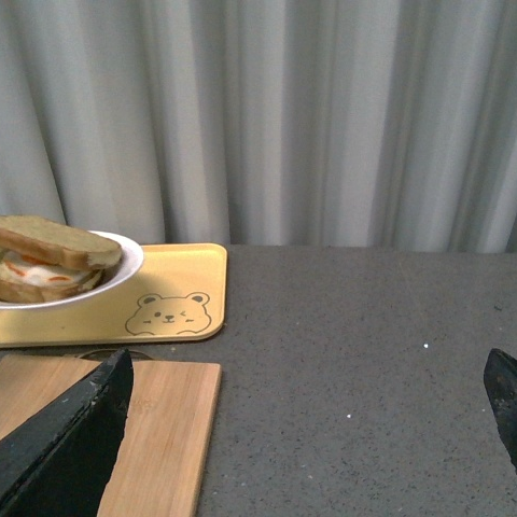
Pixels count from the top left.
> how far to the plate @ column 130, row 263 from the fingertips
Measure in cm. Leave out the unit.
42.0
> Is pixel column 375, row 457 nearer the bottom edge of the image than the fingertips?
yes
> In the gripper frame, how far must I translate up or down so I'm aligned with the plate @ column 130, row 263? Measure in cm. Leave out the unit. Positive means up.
-17.4
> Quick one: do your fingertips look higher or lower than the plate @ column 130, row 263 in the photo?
lower
